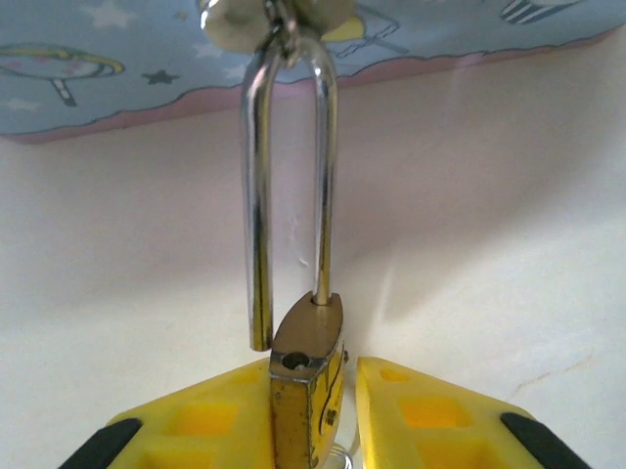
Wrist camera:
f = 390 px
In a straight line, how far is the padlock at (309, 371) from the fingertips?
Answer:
0.027 meters.
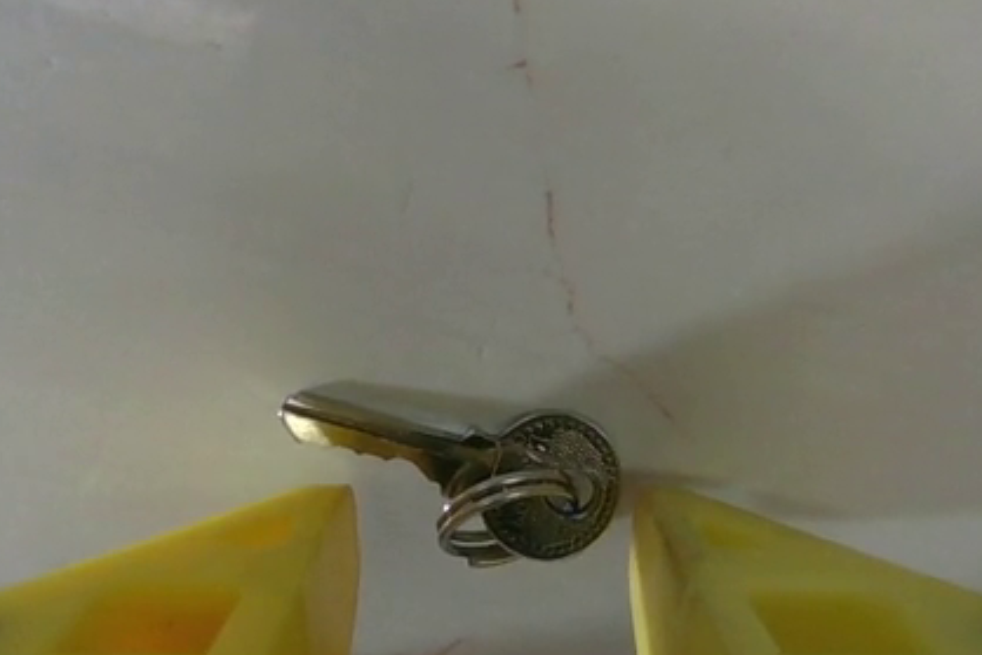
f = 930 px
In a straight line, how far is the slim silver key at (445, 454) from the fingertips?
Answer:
0.010 meters.
